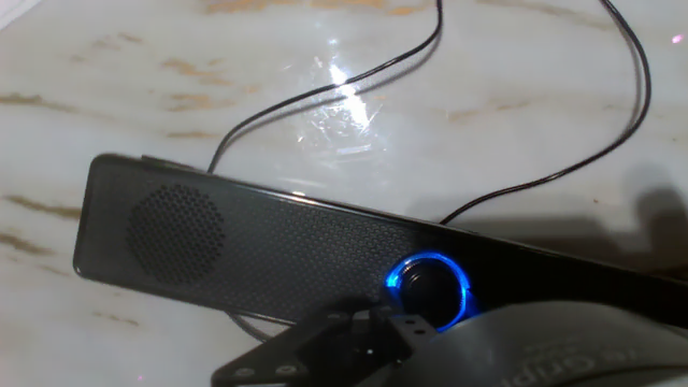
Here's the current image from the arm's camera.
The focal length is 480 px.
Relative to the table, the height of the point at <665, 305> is 5.8 cm.
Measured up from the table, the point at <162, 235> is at 6.0 cm.
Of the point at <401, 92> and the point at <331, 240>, the point at <401, 92> is lower.
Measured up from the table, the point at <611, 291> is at 5.9 cm.
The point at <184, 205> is 6.0 cm above the table.
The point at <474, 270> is 5.8 cm above the table.
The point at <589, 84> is 0.0 cm above the table.
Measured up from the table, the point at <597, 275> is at 5.7 cm.
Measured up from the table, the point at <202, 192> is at 5.9 cm.
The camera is 26.8 cm above the table.
